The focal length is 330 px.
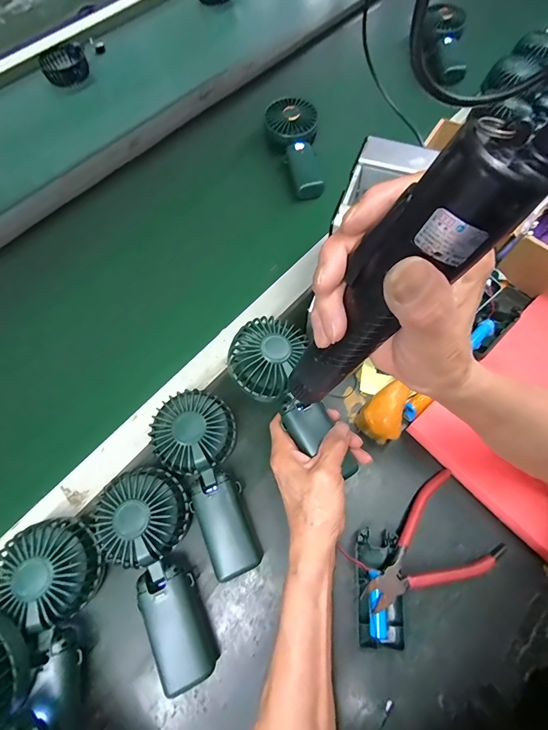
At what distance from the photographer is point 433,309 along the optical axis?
136 millimetres

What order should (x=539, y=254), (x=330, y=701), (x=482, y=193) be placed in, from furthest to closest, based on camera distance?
(x=539, y=254), (x=330, y=701), (x=482, y=193)

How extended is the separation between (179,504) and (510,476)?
323 mm

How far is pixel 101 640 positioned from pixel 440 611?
314 millimetres

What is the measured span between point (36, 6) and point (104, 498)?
1.080 meters

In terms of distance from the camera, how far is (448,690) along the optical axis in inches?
11.35

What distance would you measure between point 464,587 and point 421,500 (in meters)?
0.080

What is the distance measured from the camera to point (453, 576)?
1.008 feet

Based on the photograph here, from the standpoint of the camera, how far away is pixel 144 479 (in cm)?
32.6

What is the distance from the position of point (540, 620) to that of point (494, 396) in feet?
0.787

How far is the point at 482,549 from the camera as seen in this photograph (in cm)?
32.6

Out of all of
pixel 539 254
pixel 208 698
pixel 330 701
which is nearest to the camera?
pixel 330 701

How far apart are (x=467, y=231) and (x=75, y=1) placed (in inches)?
45.13

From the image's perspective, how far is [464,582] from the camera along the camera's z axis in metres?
0.311

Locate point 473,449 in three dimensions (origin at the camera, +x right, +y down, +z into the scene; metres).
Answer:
(0.200, 0.085, 0.336)

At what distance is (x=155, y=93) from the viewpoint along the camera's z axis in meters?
0.781

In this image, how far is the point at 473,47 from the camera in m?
0.971

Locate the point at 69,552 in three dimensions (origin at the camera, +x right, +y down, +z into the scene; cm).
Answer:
(-18.4, 16.9, 30.1)

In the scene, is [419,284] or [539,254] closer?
[419,284]

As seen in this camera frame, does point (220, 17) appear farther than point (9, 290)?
Yes

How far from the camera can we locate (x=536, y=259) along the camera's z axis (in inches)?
15.63

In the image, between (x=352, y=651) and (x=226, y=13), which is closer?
(x=352, y=651)

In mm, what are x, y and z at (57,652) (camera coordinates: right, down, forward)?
(-180, 238, 277)
